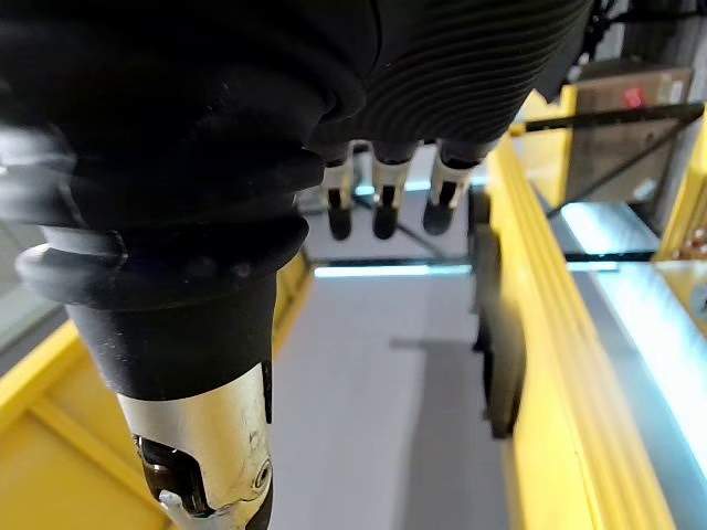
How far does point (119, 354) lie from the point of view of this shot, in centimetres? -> 6.9 centimetres.
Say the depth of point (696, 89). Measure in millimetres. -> 980 millimetres.
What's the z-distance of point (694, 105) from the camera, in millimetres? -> 783 millimetres.
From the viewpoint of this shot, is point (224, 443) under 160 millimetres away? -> Yes.
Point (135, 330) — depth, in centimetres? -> 6.7 centimetres.
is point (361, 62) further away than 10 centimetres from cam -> No.
